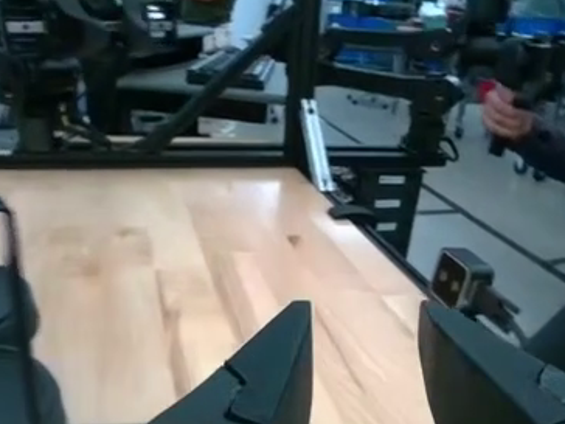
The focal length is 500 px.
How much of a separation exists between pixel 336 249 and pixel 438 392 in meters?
0.438

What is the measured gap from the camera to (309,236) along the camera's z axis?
0.551 meters

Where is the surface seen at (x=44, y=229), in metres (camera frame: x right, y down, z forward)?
(-0.237, 0.018, 0.518)

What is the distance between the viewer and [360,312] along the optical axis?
418mm

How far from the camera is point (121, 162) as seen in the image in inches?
28.87

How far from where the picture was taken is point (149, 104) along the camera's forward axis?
3.500ft

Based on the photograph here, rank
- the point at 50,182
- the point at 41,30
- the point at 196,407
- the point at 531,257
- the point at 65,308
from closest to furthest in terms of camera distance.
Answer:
the point at 196,407 → the point at 65,308 → the point at 41,30 → the point at 50,182 → the point at 531,257

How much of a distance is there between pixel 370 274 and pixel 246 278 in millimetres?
121

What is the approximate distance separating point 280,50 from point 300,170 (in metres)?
0.177

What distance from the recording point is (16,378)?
223mm

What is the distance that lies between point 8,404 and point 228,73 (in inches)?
24.30

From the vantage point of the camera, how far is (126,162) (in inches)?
28.95

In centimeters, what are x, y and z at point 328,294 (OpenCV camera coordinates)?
(4.1, 7.3, 44.1)

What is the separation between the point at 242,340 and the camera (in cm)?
37.1

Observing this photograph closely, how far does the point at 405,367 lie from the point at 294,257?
0.599 ft

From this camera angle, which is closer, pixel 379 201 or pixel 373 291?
pixel 373 291

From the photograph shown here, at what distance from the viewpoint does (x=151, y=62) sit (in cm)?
116.1

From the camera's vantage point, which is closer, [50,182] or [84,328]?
[84,328]

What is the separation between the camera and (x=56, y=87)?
69.7cm

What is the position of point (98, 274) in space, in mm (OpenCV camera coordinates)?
(-158, 54, 445)

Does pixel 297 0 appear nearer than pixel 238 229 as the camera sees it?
No

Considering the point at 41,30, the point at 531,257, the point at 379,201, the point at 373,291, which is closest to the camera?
the point at 373,291

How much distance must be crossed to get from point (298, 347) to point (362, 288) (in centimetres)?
38.3
